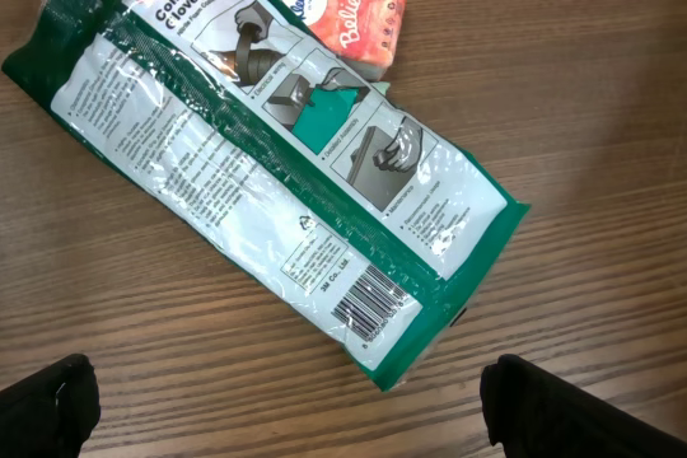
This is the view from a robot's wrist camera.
> To grab the barcode near (369, 304), should the operator jog the gripper to the right or left, as seen in the camera image?
A. left
B. right
B
> If the gripper and the barcode near (369, 304) were listed in the camera's left-to-right order, would the barcode near (369, 304) come last?
A. no
B. yes
B
